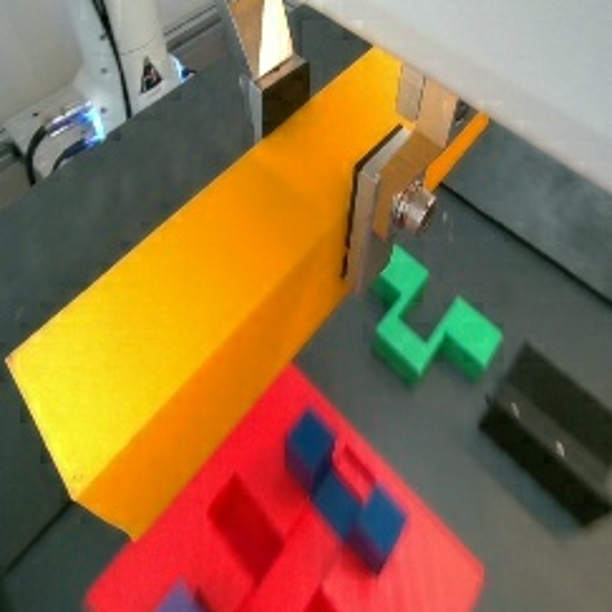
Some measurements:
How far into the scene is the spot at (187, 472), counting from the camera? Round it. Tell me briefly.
It's 12 cm away.
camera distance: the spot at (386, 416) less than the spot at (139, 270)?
no
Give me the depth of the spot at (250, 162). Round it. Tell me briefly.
The spot at (250, 162) sits about 14 cm away.
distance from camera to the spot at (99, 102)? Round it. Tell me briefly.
Roughly 54 cm from the viewpoint.
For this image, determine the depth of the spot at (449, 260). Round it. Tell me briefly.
Roughly 55 cm.
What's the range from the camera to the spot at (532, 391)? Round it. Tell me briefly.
45 cm.
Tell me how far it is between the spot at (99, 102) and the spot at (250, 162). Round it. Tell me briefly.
51 cm
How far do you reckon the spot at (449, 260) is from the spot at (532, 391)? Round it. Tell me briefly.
Looks like 17 cm.
